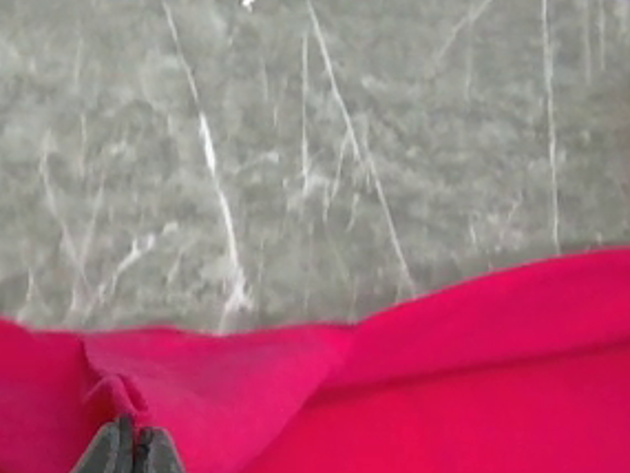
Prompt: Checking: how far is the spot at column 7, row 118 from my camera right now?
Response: around 0.378 meters

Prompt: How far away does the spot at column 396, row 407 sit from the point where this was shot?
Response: around 0.448 meters

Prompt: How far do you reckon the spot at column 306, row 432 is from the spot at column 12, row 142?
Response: around 0.189 meters

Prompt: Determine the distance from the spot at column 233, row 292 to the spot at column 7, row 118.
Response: around 0.132 meters

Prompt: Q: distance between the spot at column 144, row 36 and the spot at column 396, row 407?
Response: around 0.227 meters

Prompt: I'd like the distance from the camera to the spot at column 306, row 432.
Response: around 0.406 meters

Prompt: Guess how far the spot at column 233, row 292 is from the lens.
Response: around 0.417 meters

